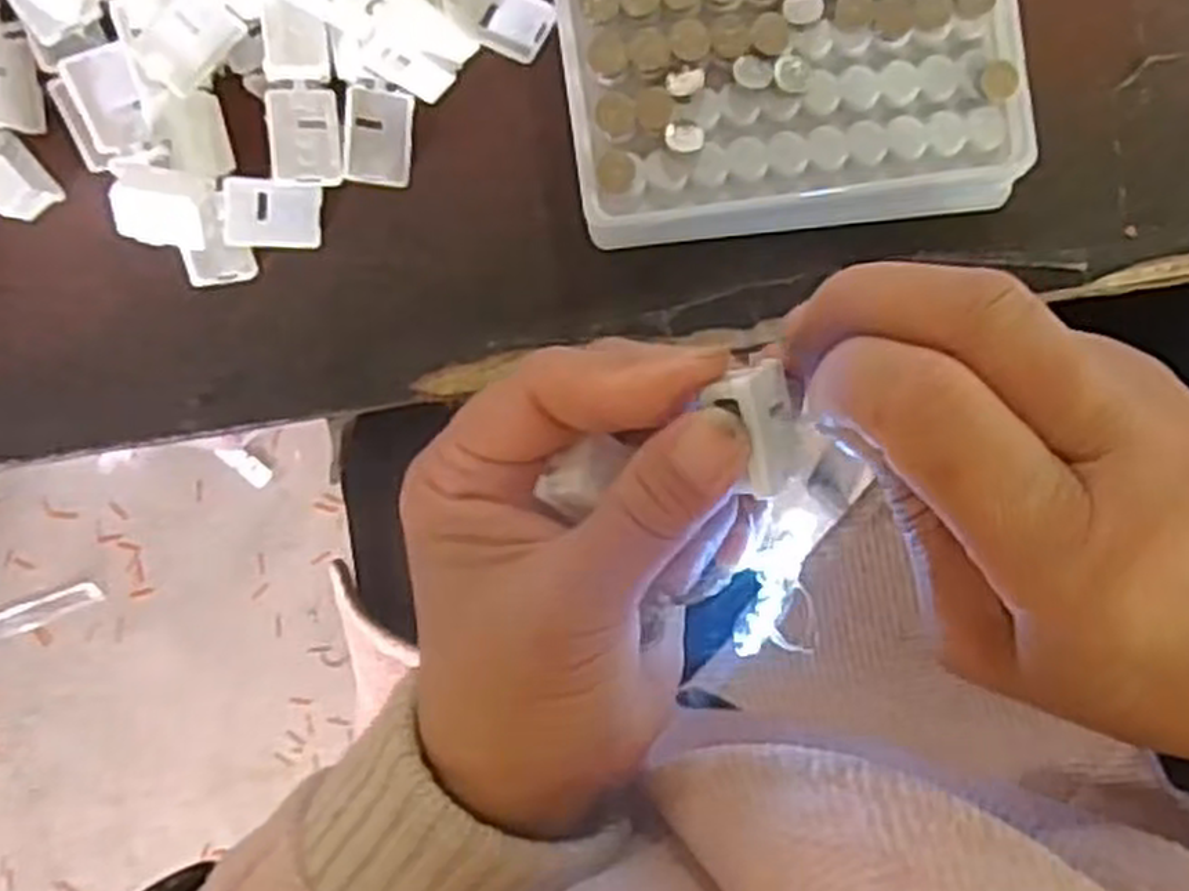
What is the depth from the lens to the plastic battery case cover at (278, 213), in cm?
30.8
